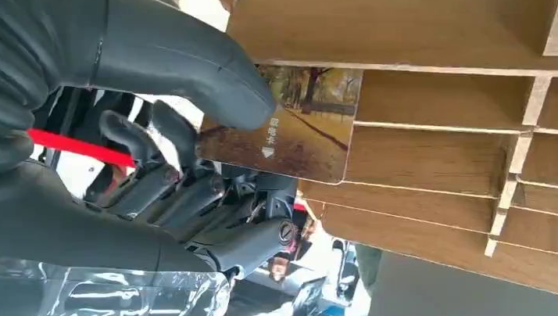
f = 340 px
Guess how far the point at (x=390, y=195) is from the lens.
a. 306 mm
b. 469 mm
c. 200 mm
c
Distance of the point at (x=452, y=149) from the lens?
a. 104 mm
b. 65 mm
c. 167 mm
c
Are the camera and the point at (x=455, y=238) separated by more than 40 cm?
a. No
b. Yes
a
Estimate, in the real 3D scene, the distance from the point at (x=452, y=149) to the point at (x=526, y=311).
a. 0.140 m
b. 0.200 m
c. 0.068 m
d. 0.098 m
b
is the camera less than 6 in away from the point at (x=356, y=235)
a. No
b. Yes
a
